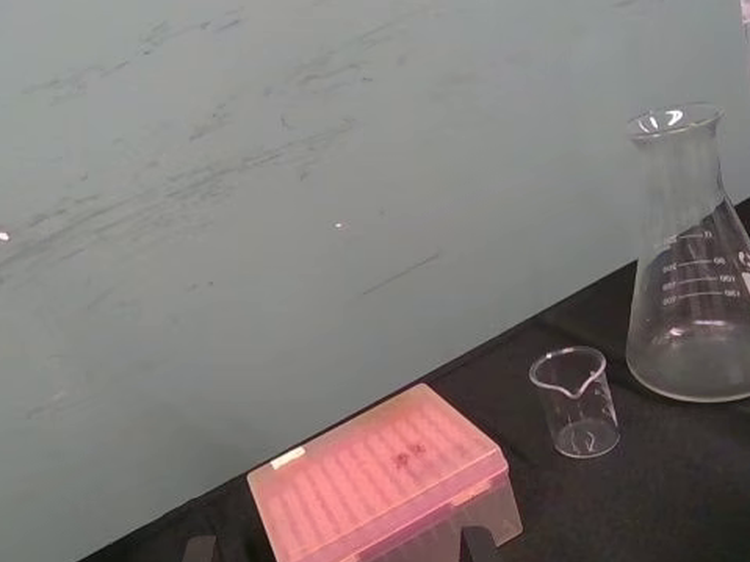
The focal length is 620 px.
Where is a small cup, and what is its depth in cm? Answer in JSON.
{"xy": [575, 403], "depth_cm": 31.4}
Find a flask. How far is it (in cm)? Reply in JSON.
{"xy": [705, 281], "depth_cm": 30.6}
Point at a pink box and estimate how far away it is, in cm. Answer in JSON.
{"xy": [376, 501], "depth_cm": 29.5}
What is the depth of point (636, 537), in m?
0.273
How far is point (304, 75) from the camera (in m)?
0.596
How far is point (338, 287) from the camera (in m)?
0.670
